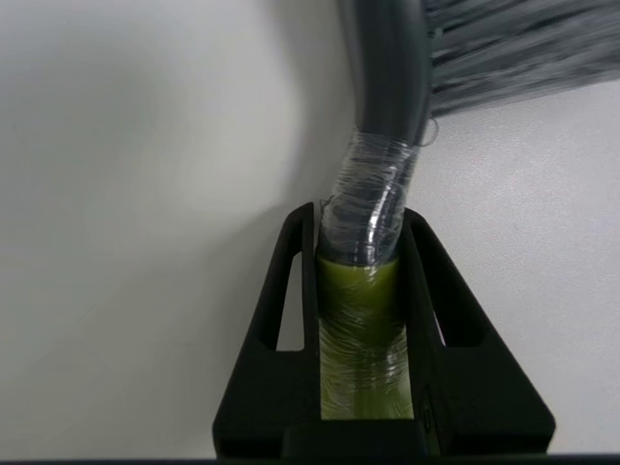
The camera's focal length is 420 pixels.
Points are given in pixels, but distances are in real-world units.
Q: Calculate the distance from pixel (173,318) to pixel (177,230).
A: ~2.9cm
Q: From the camera, how far is pixel (538,104)?
A: ~11.8cm
Q: what is distance of pixel (173,318) to the camera
A: ~13.6cm
Q: Please tell me the depth of pixel (177,230) as seen from the camera.
A: ~13.0cm
Q: How far back from the lens is pixel (458,195)?
A: ~12.4cm
Q: Which is nearest the camera out of pixel (354,265) and pixel (573,341)?
A: Pixel (354,265)
Q: Between pixel (538,104) and pixel (354,265), what's the distance?
A: ~7.4cm
